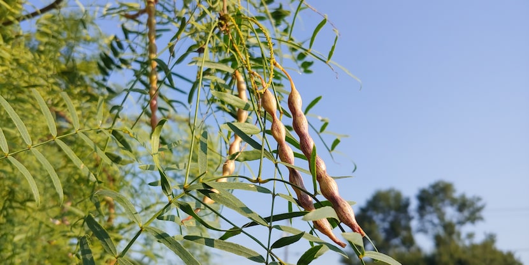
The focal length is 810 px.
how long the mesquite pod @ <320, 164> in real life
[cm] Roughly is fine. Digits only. 13
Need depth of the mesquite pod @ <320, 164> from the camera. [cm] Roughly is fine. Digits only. 56
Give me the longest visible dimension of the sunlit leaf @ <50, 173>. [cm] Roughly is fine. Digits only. 5
